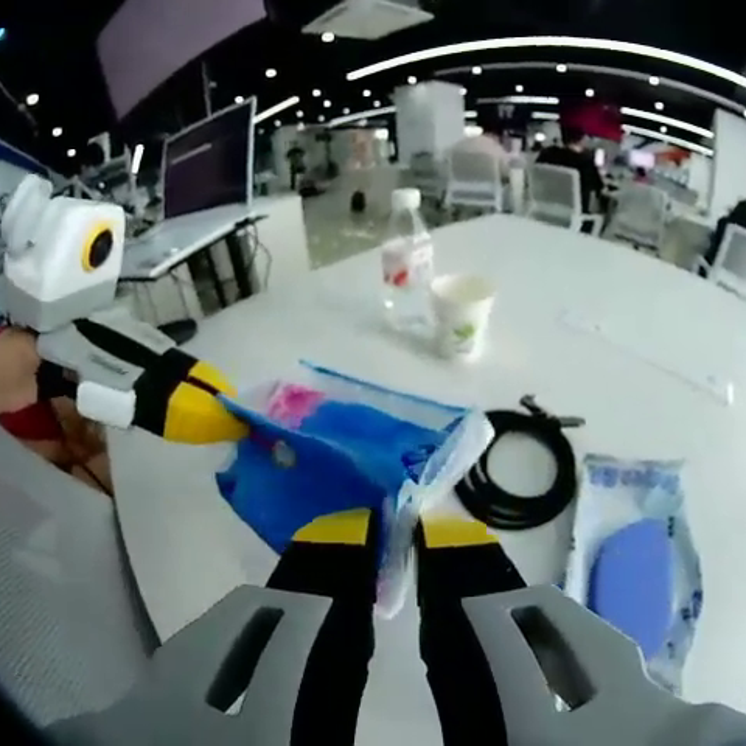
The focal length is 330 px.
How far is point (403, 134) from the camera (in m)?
4.234
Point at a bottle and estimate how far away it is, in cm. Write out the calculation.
Location: (406, 252)
Edges: (383, 258), (432, 258)
Size in pixels = 432 - 383 = 49 px
Real size: about 5.8 cm
Depth = focal length * real size / size in pixels = 330 * 5.8 / 49 = 39.1 cm
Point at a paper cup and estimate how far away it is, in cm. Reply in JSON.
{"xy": [468, 327], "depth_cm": 33.1}
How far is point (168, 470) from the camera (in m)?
0.256
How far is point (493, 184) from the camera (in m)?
2.359
